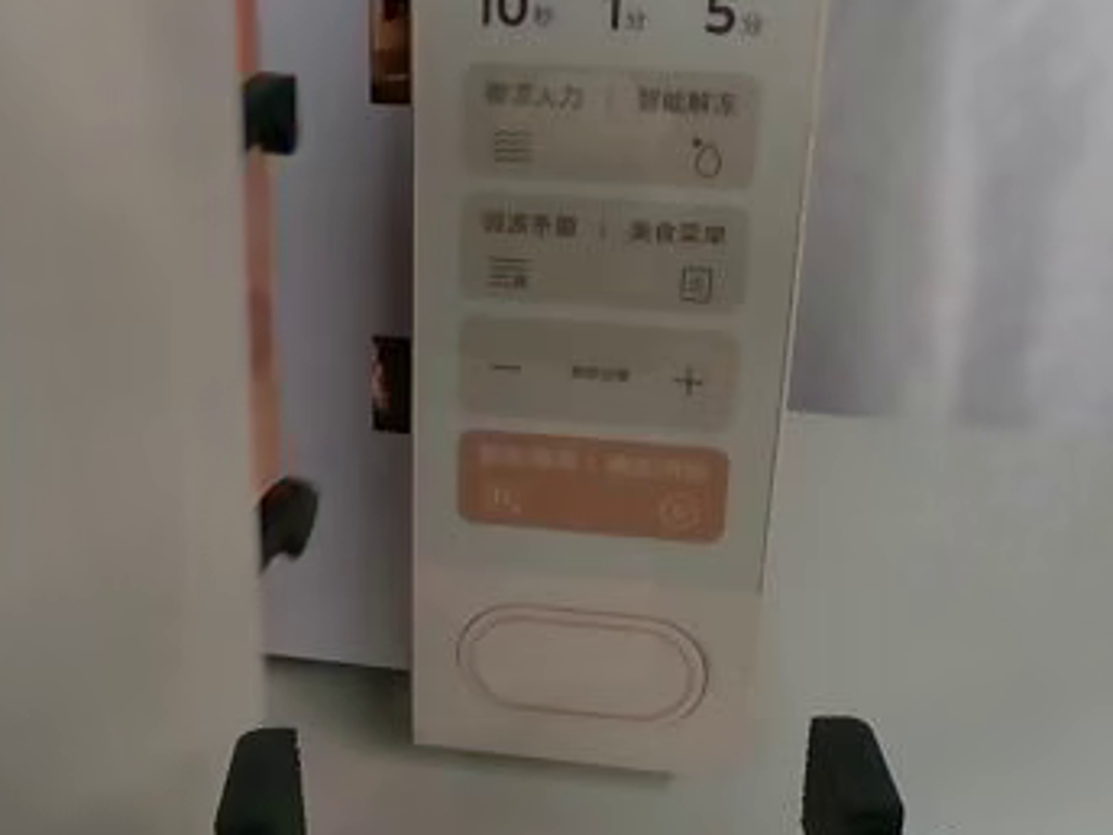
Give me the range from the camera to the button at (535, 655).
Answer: ~29.5 centimetres
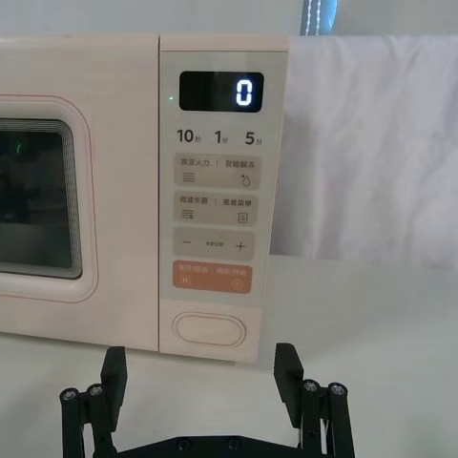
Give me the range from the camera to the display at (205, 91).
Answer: ~23.7 centimetres
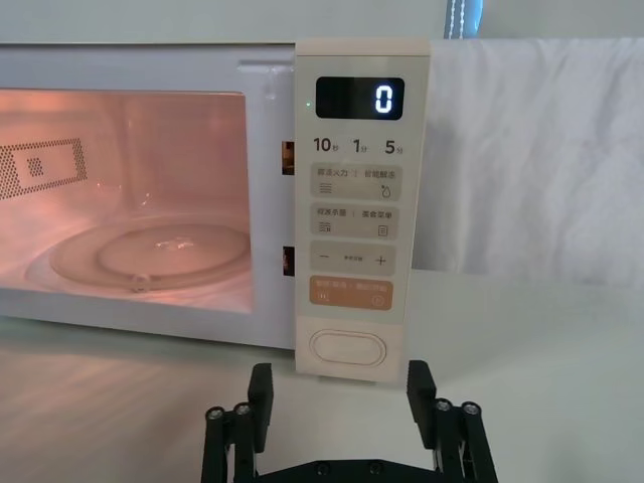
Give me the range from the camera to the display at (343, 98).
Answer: ~23.8 centimetres
